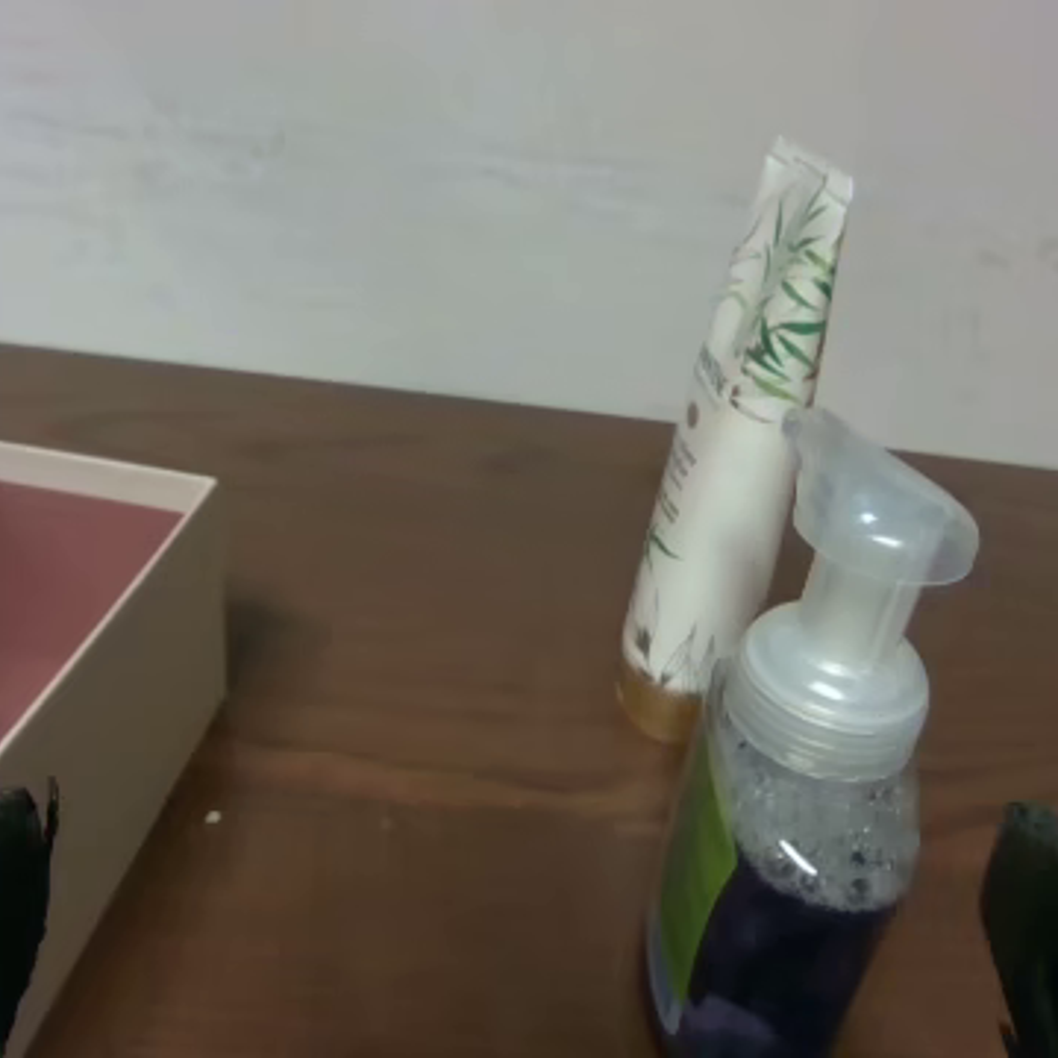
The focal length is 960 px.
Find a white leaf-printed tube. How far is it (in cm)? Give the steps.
Position in the image: (718, 515)
Endpoints: (660, 739), (814, 156)
Apparent size = √((814 − 660)² + (739 − 156)²) = 603 px
Actual size ≈ 20.5 cm
Depth = focal length × actual size ÷ apparent size = 960 × 20.5 ÷ 603 = 32.6 cm
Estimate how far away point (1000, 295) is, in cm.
56.2
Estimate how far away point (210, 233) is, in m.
0.561
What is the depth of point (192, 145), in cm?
53.5
